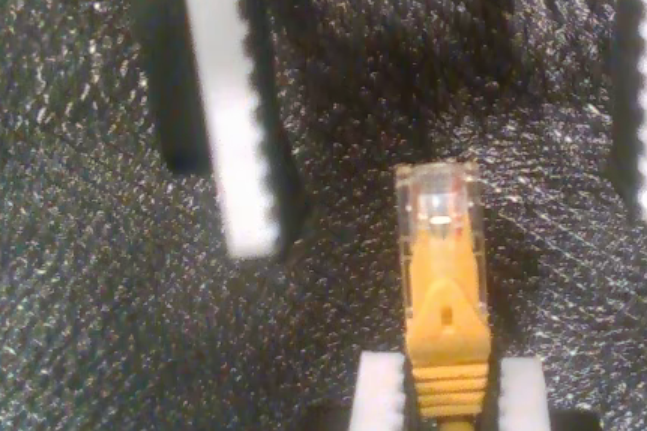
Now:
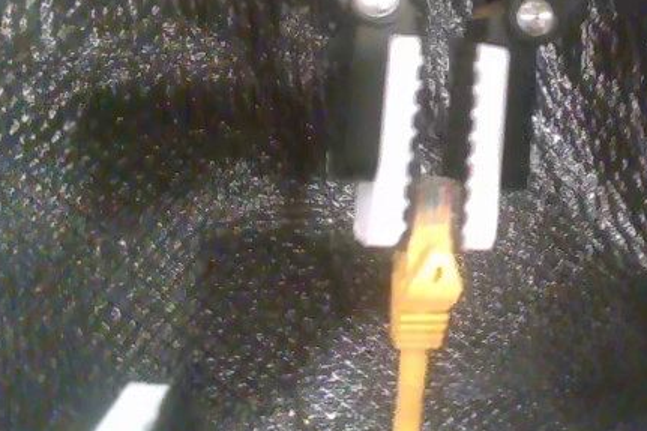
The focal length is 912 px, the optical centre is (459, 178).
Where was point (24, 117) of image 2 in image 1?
[95, 79]
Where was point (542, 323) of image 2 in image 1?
out of view
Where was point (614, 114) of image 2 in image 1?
out of view
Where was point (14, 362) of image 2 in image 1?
[117, 355]
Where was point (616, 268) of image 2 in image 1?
out of view
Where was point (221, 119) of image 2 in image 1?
[311, 54]
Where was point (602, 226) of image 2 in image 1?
out of view
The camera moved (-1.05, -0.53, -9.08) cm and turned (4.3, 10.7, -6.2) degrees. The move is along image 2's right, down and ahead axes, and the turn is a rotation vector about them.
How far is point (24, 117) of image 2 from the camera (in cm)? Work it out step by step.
In image 1: (95, 79)
Lens distortion: small
Corrected for the turn = (95, 79) rotated by (-4.3, -10.7, 6.2) degrees = (-106, 90)
Parallax in x = -106 - 24 = -130 px
Pixels from centre = -106 - 459 = -565 px
Depth = (focal length * move right - pixels from centre * move ahead) / parallax = (912 * (-1.05) - (-565) * (-9.08)) / (-130) = (-957.6 - 5130.2) / (-130) = -6087.8 / (-130) = 46.8 cm
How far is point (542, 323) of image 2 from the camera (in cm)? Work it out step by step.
In image 1: out of view, so can't triangulate
Estimated depth ≈ 51.1 cm
